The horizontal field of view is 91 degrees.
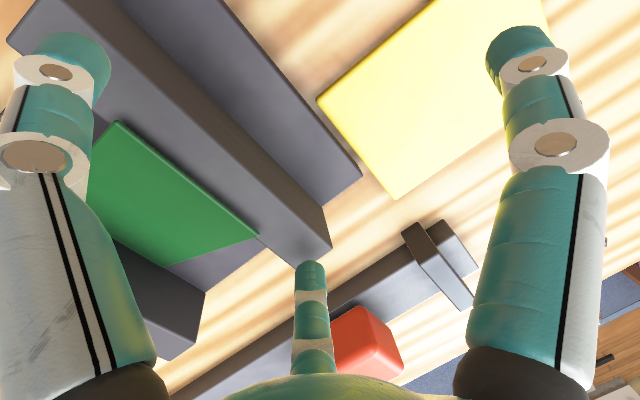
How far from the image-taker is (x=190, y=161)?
0.522 ft

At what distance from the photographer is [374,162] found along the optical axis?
24.3cm

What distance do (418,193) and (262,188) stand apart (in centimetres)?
15.8

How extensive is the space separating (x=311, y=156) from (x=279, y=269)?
0.426 feet

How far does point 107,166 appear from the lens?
0.537ft

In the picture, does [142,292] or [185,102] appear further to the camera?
[142,292]

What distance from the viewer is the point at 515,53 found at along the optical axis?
93 mm

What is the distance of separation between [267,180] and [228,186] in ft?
0.074

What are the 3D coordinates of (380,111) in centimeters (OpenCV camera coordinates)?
(4.3, -6.2, 22.2)

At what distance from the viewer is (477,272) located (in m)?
0.347

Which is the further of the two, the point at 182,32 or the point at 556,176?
the point at 182,32

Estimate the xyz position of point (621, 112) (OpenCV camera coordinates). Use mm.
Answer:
(251, -73, 263)

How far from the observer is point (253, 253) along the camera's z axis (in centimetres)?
26.1

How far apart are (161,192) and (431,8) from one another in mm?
191

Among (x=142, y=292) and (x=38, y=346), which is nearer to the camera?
(x=38, y=346)

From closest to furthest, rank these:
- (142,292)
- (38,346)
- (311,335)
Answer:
(38,346) < (311,335) < (142,292)

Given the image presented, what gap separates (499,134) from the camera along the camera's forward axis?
0.258m

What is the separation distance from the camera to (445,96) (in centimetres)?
22.3

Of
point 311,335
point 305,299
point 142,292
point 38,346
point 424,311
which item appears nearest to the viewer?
point 38,346

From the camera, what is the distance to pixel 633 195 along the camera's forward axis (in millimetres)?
318

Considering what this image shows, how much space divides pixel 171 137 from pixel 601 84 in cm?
31.2

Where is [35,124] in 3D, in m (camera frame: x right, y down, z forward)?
(-0.062, -0.016, 0.068)
